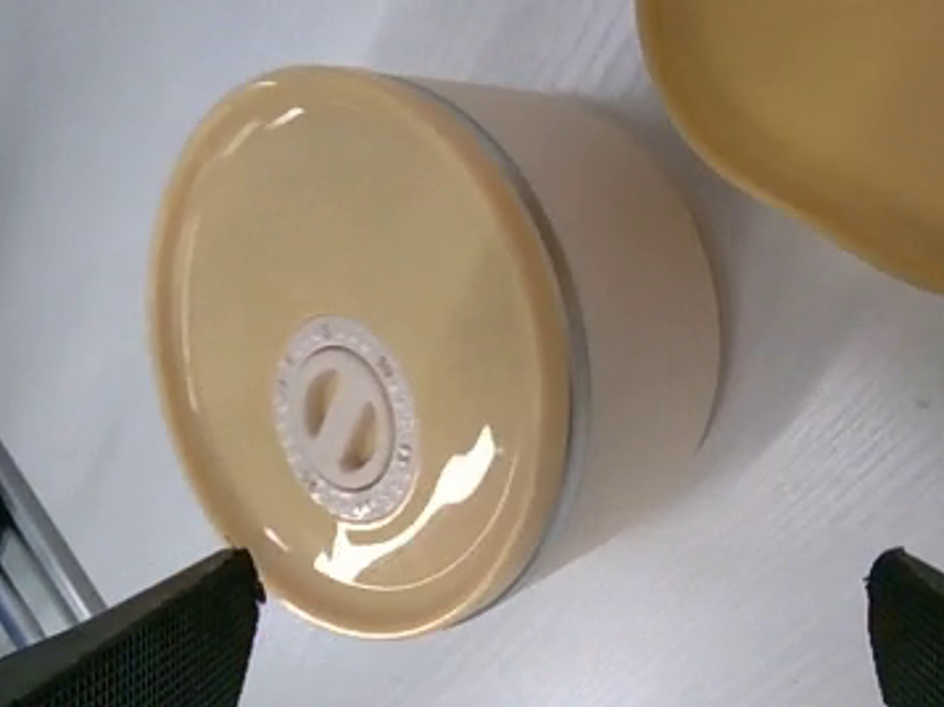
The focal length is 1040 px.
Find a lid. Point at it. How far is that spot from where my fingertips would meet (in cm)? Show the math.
Where the fingertips would meet: pixel (556, 569), depth ≈ 14.9 cm
Lid: pixel (357, 312), depth ≈ 19.9 cm
Ahead = object depth - fingertip depth = 19.9 - 14.9 = 5.0 cm
Right of the fingertips ≈ -4.0 cm
Down from the fingertips ≈ -4.2 cm
Distance = sqrt(ahead^2 + right^2 + down^2) = sqrt(5.0^2 + (-4.0)^2 + (-4.2)^2) = 7.7 cm
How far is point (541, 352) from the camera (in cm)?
17.4
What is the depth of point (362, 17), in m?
0.27
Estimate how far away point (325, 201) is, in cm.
19.6
